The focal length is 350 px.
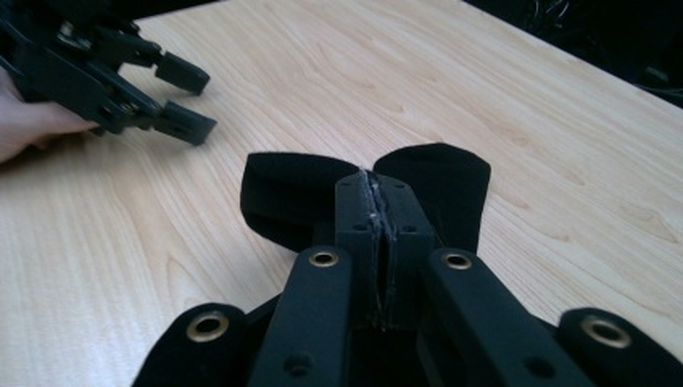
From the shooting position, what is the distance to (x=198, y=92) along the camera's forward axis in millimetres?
313

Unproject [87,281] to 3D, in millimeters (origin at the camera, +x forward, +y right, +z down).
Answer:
(204, -148, 51)

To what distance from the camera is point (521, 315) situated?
0.059 m

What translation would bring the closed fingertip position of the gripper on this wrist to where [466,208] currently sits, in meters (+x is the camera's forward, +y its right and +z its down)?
(0.129, 0.078, 0.002)

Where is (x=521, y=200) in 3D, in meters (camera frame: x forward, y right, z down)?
(0.256, 0.133, 0.005)

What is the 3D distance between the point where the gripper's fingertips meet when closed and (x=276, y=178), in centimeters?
6.0

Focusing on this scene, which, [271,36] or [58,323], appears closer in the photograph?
[58,323]

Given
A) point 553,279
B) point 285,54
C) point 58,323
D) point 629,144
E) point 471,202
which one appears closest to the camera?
point 58,323

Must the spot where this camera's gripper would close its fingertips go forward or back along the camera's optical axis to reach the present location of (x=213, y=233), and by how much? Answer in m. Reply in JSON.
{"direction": "forward", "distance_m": 0.116}

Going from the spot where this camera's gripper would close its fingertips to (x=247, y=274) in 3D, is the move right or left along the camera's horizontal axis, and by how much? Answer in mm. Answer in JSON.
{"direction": "left", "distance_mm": 65}

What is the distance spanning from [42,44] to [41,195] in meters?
0.104

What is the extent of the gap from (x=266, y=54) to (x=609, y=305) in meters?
0.358

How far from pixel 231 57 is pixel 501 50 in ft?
0.977

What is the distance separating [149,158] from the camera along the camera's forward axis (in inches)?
10.52

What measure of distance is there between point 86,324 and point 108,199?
89 mm

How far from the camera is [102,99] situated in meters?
0.213

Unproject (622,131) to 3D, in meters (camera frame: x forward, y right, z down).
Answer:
(0.312, 0.255, -0.057)

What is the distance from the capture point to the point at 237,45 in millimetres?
375

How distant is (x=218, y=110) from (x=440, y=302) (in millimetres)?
286

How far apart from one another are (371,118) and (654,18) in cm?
158.4

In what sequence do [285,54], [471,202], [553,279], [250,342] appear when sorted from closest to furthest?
1. [250,342]
2. [553,279]
3. [471,202]
4. [285,54]

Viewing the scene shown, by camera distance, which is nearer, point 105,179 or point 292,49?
point 105,179

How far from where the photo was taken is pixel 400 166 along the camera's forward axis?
25.7 centimetres

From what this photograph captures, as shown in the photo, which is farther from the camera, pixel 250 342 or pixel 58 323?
pixel 58 323

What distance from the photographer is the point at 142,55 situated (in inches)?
11.00

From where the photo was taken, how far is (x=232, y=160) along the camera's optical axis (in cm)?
26.9

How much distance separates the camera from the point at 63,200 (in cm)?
23.9
